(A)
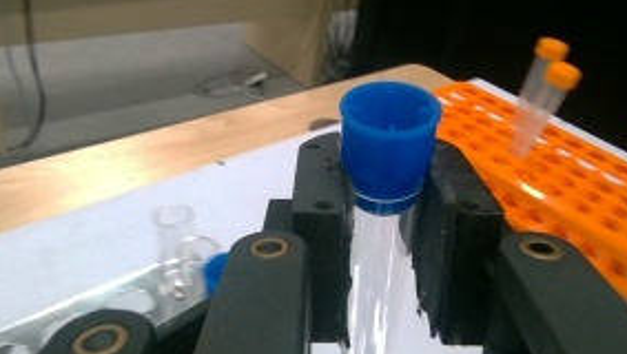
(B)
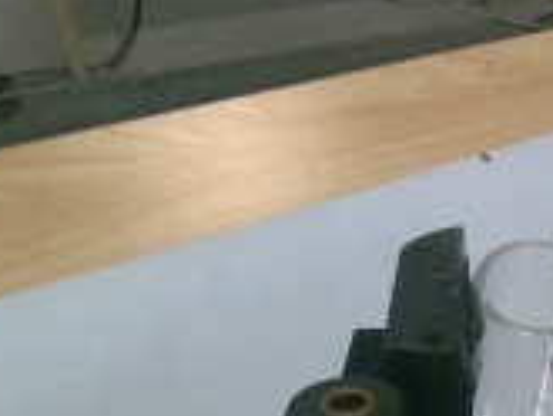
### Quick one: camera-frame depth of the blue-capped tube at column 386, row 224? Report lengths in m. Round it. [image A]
0.10

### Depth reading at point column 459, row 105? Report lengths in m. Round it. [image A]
0.46

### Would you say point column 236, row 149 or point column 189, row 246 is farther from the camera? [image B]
point column 236, row 149

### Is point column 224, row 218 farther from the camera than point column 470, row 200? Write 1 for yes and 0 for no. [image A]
1

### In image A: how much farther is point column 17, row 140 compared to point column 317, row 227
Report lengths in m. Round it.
1.45

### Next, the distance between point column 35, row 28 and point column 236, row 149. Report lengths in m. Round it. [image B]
1.48

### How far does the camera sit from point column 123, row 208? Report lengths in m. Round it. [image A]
0.35

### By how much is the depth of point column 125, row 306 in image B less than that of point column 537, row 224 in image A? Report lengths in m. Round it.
0.11

